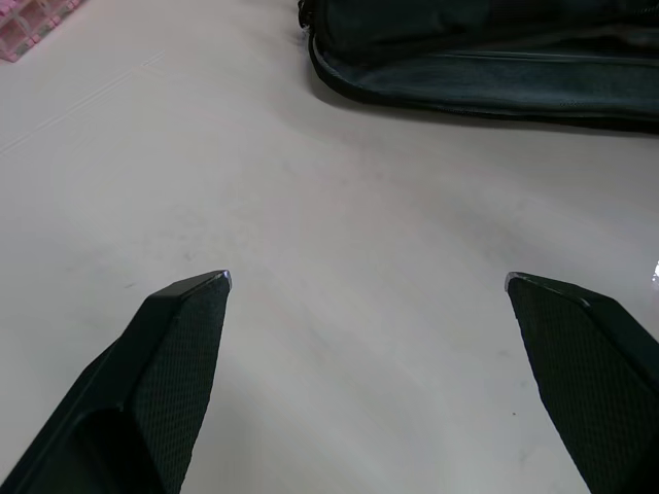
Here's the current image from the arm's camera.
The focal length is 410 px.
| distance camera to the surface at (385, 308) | 19.4 centimetres. |
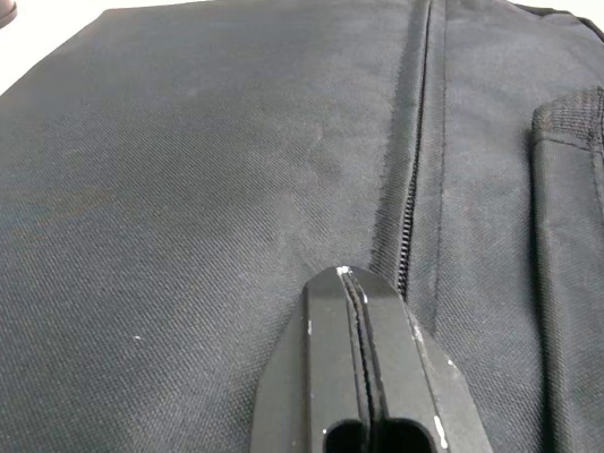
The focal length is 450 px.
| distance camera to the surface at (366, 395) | 6.0 centimetres. |
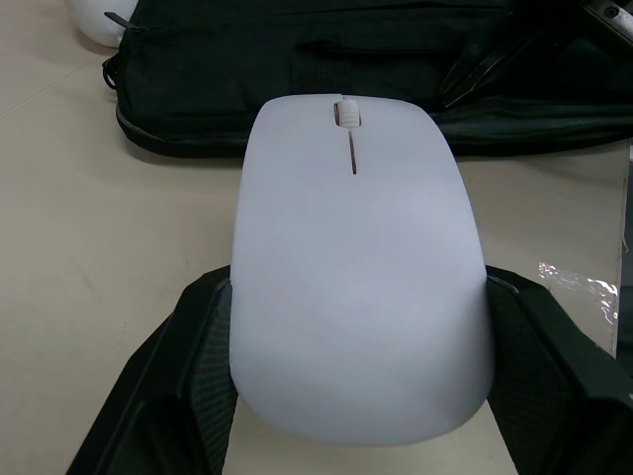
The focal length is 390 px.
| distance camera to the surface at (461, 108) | 22.7 centimetres. |
